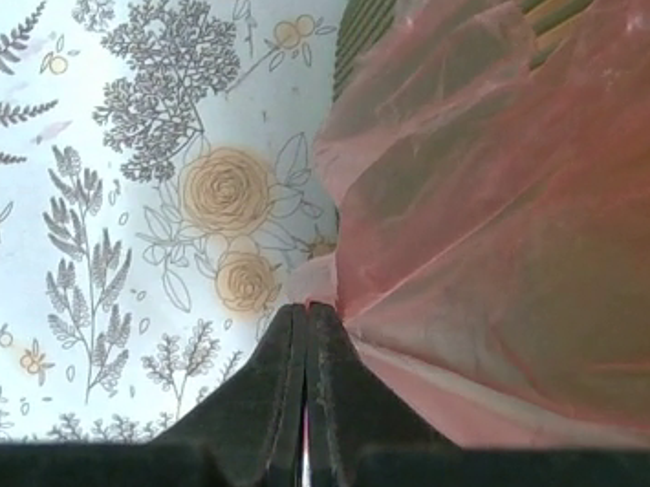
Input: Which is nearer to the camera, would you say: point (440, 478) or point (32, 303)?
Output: point (440, 478)
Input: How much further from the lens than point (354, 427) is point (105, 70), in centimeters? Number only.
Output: 22.7
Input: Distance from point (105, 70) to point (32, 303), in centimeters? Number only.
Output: 10.6
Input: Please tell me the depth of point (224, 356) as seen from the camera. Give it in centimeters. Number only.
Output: 32.4
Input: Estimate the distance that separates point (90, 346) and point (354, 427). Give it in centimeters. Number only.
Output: 25.1
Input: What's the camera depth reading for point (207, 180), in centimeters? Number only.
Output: 32.2
